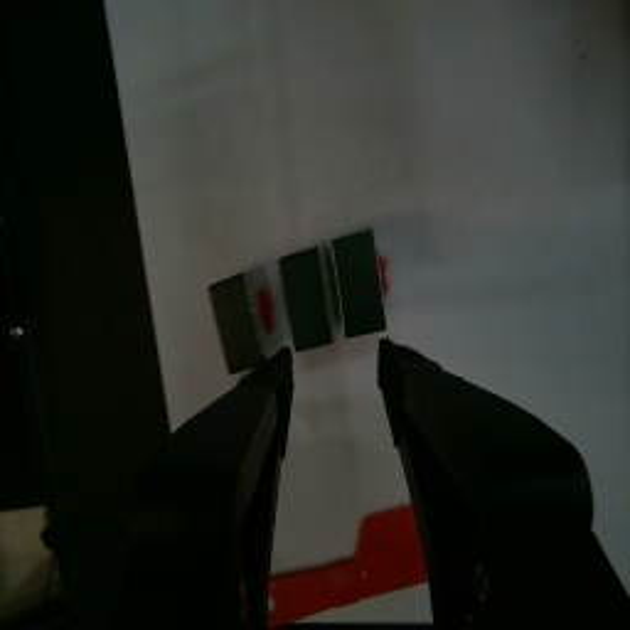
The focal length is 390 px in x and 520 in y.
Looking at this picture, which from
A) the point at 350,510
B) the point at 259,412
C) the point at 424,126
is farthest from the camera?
the point at 350,510

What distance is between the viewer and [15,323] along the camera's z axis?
235 millimetres

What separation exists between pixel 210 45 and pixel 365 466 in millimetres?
191

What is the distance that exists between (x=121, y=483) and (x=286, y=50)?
21.6 centimetres

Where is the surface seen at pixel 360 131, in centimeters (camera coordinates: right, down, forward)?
(2.2, -7.0, 19.4)

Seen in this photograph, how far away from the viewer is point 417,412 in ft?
0.35

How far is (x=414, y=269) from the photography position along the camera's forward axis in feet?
0.66

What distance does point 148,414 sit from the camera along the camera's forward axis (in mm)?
234

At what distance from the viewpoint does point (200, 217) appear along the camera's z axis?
0.21m

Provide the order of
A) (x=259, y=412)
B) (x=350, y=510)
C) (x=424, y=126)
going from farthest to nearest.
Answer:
(x=350, y=510) > (x=424, y=126) > (x=259, y=412)

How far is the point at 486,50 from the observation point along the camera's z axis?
0.18 m

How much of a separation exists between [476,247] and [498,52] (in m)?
0.07

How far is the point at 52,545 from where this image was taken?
0.836ft

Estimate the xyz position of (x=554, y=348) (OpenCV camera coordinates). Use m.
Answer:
(0.123, 0.013, 0.198)

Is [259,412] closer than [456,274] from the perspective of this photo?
Yes

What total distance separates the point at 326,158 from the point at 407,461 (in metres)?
0.12

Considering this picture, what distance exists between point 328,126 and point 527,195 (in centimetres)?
10.2

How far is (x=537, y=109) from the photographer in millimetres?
181

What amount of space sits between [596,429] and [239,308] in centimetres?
19.3

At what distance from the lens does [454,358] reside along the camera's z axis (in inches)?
8.10

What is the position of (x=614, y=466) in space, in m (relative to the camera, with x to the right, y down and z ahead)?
(0.158, 0.060, 0.203)

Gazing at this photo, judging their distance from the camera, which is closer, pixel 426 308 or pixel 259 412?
pixel 259 412

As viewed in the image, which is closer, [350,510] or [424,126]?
[424,126]
